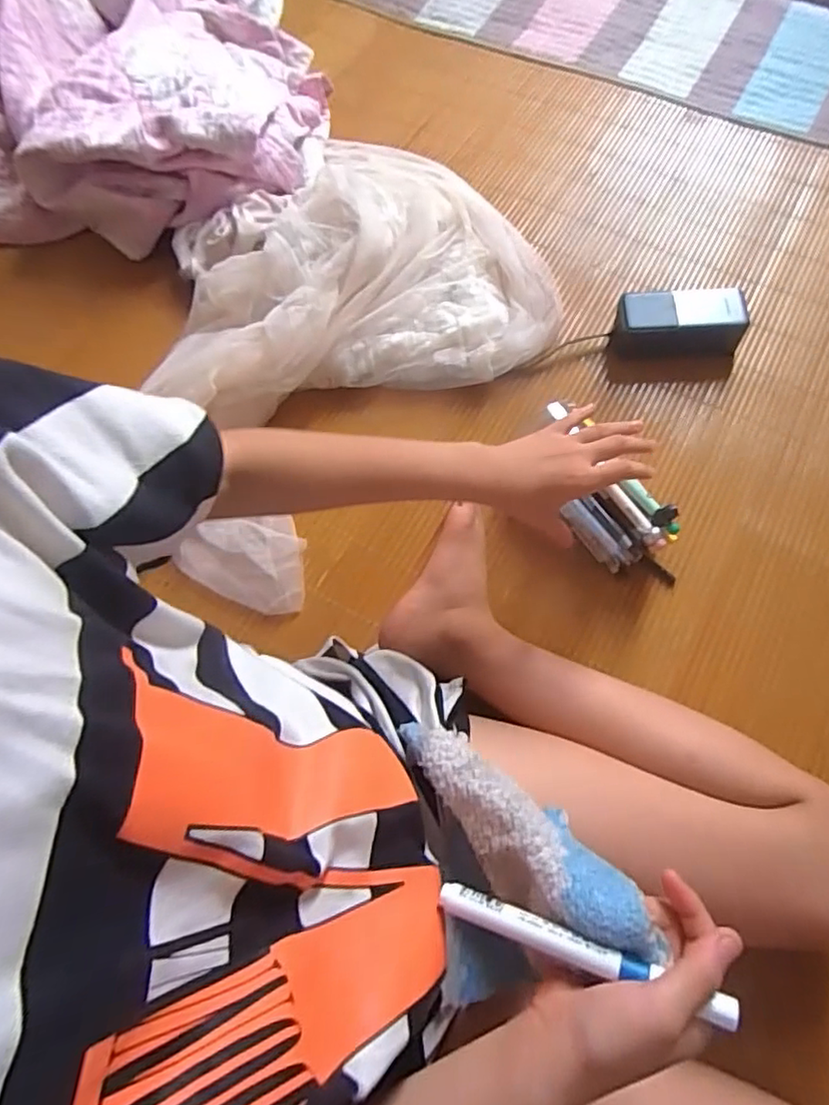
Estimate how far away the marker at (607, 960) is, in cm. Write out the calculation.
Edge pixels: (440, 898), (740, 1019)
True size across the view ≈ 15.0 cm
Apparent size = √((740 − 440)² + (1019 − 898)²) = 323 px
Focal length ≈ 590 px
Distance = focal length × true size / apparent size = 590 × 15.0 / 323 = 27.4 cm
